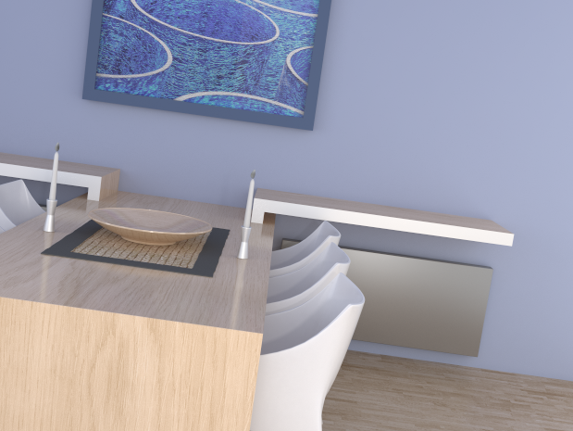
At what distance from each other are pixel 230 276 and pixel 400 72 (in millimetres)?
2030

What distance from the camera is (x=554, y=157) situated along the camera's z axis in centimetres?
449

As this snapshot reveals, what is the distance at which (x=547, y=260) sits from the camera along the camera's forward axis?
15.0 ft

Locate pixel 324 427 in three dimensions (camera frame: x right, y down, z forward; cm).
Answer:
(16, 90, 349)

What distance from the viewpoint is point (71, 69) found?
443 centimetres

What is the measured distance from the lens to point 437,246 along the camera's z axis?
4566 mm

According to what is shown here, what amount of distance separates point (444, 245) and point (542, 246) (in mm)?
537

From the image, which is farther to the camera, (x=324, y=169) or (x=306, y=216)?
(x=324, y=169)

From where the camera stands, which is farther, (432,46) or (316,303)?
(432,46)

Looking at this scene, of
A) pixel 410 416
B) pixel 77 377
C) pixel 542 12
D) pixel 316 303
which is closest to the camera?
pixel 77 377

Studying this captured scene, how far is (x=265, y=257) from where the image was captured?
129 inches

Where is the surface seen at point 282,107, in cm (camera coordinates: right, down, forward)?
(-2, -57, 439)

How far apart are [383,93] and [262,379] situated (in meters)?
2.41

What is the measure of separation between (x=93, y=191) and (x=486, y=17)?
2.25 metres

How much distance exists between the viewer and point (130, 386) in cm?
225

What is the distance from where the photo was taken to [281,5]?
4310 mm

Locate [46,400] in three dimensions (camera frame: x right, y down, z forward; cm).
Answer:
(-66, 51, 225)

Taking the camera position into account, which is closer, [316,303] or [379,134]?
[316,303]

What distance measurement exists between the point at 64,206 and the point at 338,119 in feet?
5.10

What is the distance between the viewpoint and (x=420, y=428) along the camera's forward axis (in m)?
3.64

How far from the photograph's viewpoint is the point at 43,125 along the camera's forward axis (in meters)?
4.47

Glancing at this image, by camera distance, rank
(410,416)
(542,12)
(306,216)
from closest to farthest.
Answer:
1. (410,416)
2. (306,216)
3. (542,12)

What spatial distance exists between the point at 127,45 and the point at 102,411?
2.56m
